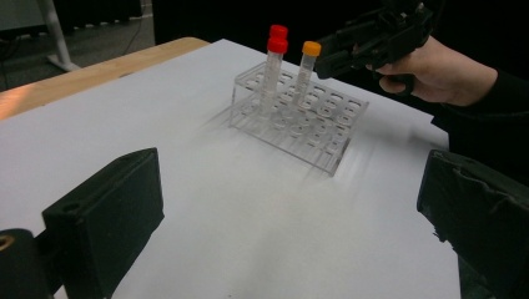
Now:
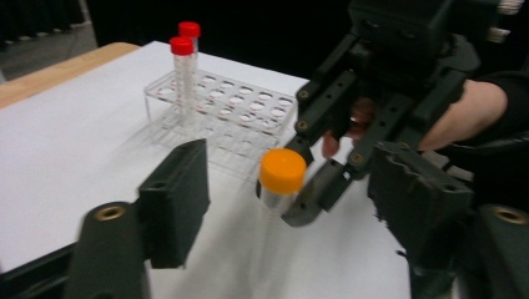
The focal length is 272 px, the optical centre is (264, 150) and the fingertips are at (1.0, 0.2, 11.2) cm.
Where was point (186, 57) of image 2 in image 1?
[278, 55]
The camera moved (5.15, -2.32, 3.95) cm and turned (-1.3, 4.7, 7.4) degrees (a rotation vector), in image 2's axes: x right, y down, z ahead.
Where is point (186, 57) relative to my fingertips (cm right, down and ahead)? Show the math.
Same point in image 1: (278, 55)
Lens distortion: small
Corrected for the turn = (278, 55) rotated by (1.3, -4.7, -7.4) degrees = (243, 48)
Disparity in x = 243 - 186 = 57 px
Pixels from centre = 243 - 264 = -21 px
Depth = (focal length × move right - pixels from centre × move ahead) / disparity = (272 × 5.15 - (-21) × 3.95) / 57 = (1400.8 - (-82.95)) / 57 = 1483.75 / 57 = 26.0 cm
Right of the camera = (x - centre x) × depth / focal length = (186 - 264) × 26.0 / 272 = -7.5 cm
Down from the camera = (y - centre y) × depth / focal length = (57 - 150) × 26.0 / 272 = -8.9 cm
Offset = (right, down, depth) - fingertips = (-7.5, -8.9, 26.0) - (1.0, 0.2, 11.2) = (-8.5, -9.1, 14.8) cm
Would closing now pinch that exact spot? no
